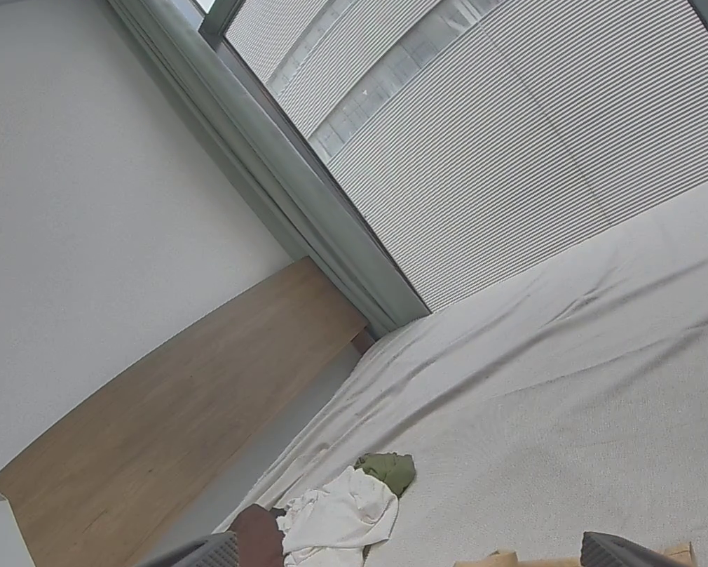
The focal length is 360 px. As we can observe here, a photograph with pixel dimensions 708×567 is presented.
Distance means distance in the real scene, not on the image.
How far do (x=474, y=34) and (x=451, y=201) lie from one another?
561mm

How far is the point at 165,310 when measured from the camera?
1.15 metres

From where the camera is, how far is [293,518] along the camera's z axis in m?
0.56

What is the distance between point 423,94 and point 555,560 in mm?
1308

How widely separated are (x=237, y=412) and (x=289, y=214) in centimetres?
78.9

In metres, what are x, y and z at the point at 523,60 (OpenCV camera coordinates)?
(0.486, -0.705, 0.979)

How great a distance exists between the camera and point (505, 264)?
4.019 feet

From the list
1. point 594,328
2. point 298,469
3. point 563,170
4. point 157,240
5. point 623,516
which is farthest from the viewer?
point 157,240

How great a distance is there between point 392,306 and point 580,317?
36.44 inches

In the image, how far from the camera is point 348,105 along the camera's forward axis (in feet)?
4.45

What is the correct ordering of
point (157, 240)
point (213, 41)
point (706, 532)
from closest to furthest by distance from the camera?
1. point (706, 532)
2. point (157, 240)
3. point (213, 41)

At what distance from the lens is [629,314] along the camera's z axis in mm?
456

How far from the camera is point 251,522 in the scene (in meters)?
0.57

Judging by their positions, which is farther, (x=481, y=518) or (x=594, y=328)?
(x=594, y=328)

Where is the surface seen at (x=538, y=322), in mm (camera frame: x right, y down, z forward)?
(367, 68, 664)

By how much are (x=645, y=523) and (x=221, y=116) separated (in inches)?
67.64

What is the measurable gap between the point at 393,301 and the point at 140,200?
1.04 m

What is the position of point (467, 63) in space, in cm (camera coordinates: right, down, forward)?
(33.8, -71.9, 107.0)

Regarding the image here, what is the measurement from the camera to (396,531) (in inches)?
15.76

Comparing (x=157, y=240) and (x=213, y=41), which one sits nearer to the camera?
(x=157, y=240)

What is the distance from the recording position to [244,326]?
4.029 ft

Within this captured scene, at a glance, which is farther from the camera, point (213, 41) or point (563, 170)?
point (213, 41)

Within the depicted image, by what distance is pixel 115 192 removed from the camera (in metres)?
1.23
